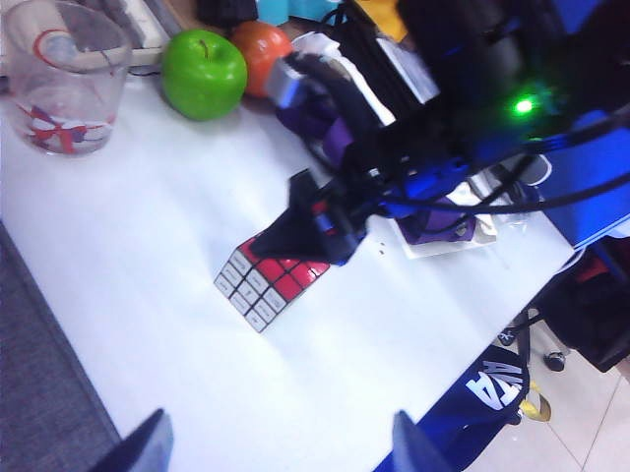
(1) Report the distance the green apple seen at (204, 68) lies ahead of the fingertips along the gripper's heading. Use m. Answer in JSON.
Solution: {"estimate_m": 0.364}
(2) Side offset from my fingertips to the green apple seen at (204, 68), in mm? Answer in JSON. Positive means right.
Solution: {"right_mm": -102}
